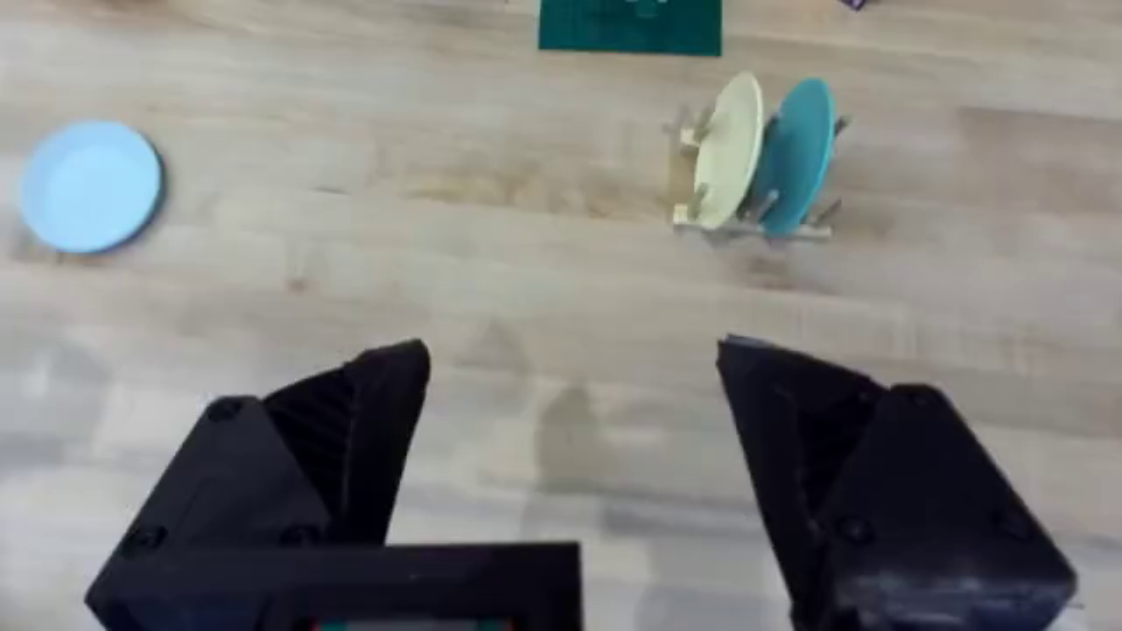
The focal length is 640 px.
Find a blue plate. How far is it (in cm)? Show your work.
Pixel: (92, 183)
Endpoints: (21, 186), (160, 186)
Size in the image = 160 - 21 = 139 px
Real size: about 11.8 cm
Depth = focal length * real size / size in the image = 640 * 11.8 / 139 = 54.3 cm
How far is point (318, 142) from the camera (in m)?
0.545
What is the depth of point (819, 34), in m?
0.566
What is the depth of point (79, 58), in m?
0.560
